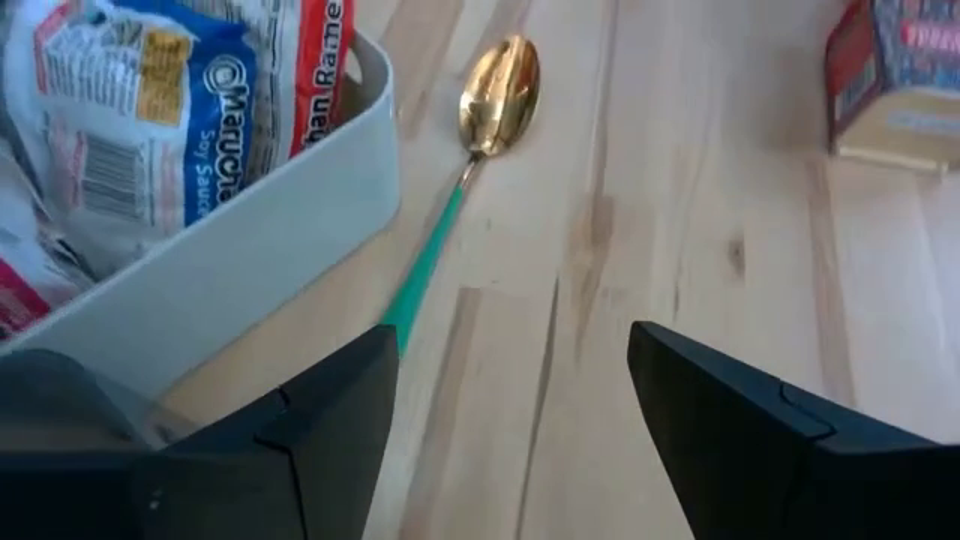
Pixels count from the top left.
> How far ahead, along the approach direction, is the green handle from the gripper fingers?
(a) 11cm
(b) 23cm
a
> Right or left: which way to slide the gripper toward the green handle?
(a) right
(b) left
b
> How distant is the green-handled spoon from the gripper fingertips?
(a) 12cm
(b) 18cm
b
